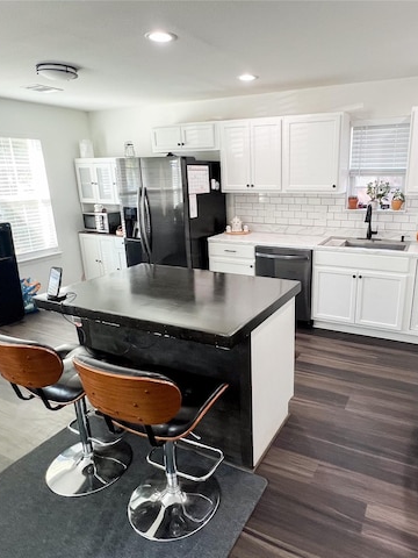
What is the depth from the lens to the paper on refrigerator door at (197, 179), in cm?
414.8
